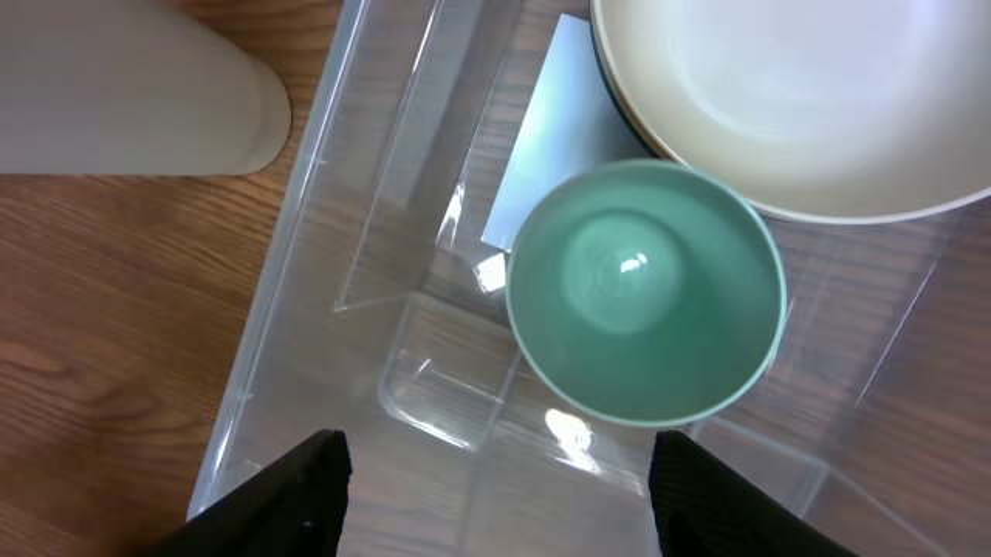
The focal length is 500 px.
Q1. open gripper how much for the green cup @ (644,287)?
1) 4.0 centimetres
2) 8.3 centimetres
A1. 2) 8.3 centimetres

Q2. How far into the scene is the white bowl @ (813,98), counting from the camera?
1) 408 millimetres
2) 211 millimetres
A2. 2) 211 millimetres

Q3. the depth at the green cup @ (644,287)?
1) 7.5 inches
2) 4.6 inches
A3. 1) 7.5 inches

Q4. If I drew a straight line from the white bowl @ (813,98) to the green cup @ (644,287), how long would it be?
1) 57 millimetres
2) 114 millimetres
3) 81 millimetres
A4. 2) 114 millimetres

